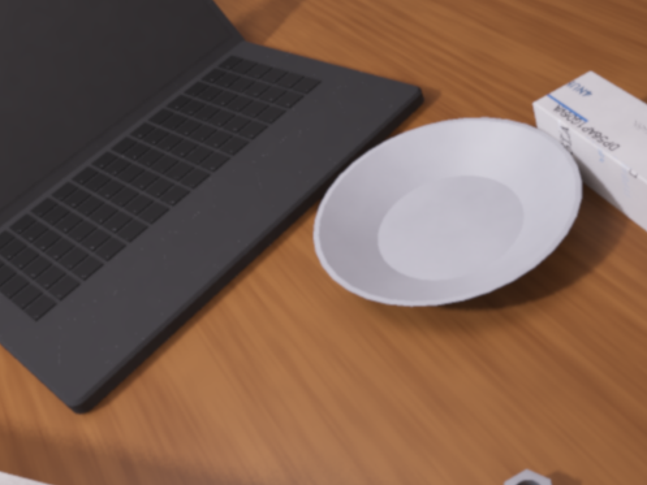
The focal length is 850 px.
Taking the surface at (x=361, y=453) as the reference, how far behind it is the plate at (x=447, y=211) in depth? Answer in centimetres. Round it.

9

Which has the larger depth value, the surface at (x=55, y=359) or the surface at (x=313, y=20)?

surface at (x=313, y=20)

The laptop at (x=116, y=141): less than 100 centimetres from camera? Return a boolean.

True

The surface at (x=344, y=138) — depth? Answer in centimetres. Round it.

57

